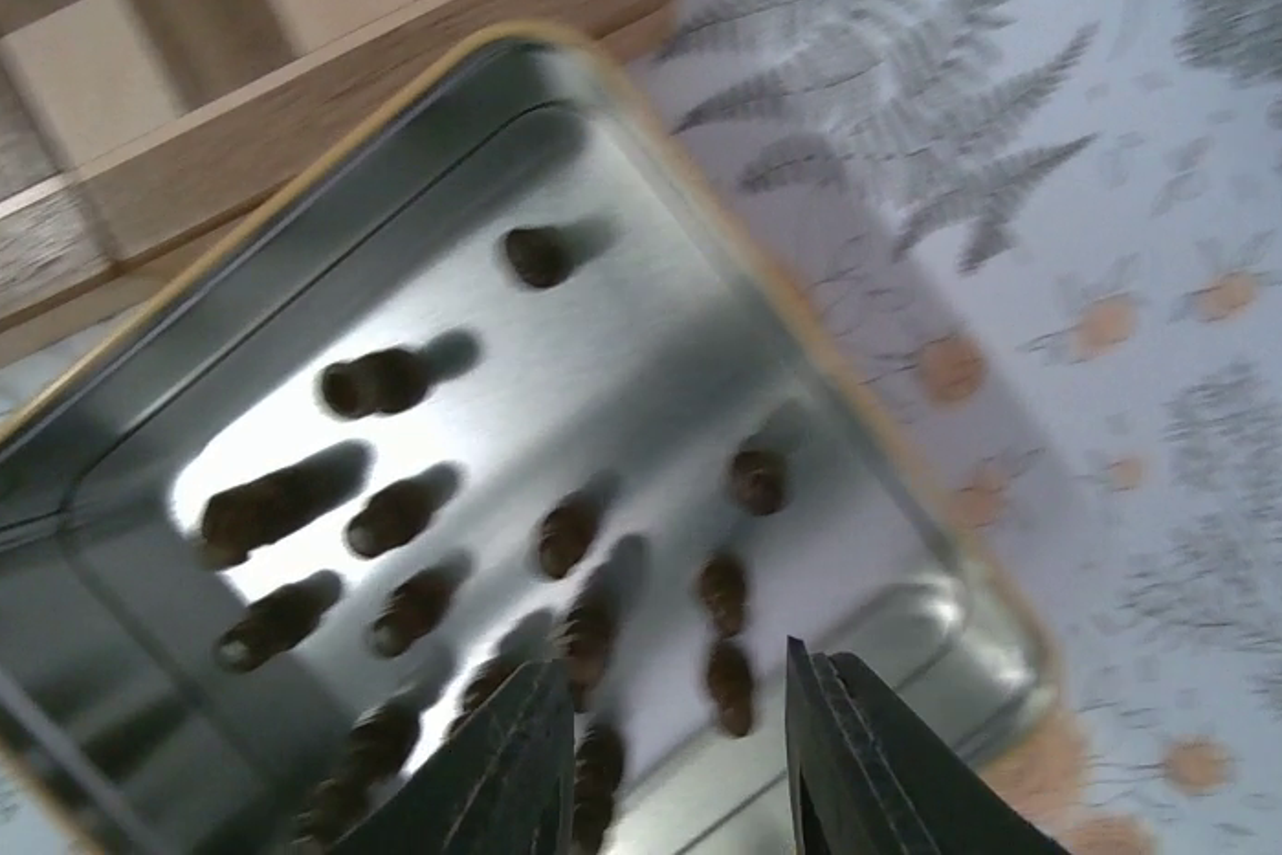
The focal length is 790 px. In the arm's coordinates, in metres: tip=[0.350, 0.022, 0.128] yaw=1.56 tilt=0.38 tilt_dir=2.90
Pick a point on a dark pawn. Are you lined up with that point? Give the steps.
Dark pawn: pixel (371, 386)
Going straight down, the gripper lands at: (662, 516)
Gap right in the picture ≈ -0.065 m
Gap up in the picture ≈ 0.037 m
Picture right, in the arm's axes = (cos(yaw), sin(yaw)) = (cos(1.56), sin(1.56)) = (0.011, 1.000)
Picture up, in the arm's axes = (-sin(yaw), cos(yaw)) = (-1.000, 0.011)
Move = gap right · picture right + gap up · picture up = -0.065 · (0.011, 1.000) + 0.037 · (-1.000, 0.011) = (-0.038, -0.065) m
Goal = tip + move = (0.350, 0.022) + (-0.038, -0.065) = (0.312, -0.043) m
Distance to move = √((-0.038)² + (-0.065)²) = 0.075 m
Lined up (within 0.02 m)? 0.075 ≥ 0.02, so no
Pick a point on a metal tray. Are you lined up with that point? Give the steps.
Metal tray: pixel (657, 364)
Going straight down, the gripper lands at: (662, 516)
Gap right in the picture ≈ 0.000 m
Gap up in the picture ≈ 0.041 m
Picture right, in the arm's axes = (cos(yaw), sin(yaw)) = (cos(1.56), sin(1.56)) = (0.011, 1.000)
Picture up, in the arm's axes = (-sin(yaw), cos(yaw)) = (-1.000, 0.011)
Move = gap right · picture right + gap up · picture up = 0.000 · (0.011, 1.000) + 0.041 · (-1.000, 0.011) = (-0.041, 0.000) m
Goal = tip + move = (0.350, 0.022) + (-0.041, 0.000) = (0.309, 0.022) m
Distance to move = √((-0.041)² + 0.000²) = 0.041 m
Lined up (within 0.02 m)? 0.041 ≥ 0.02, so no
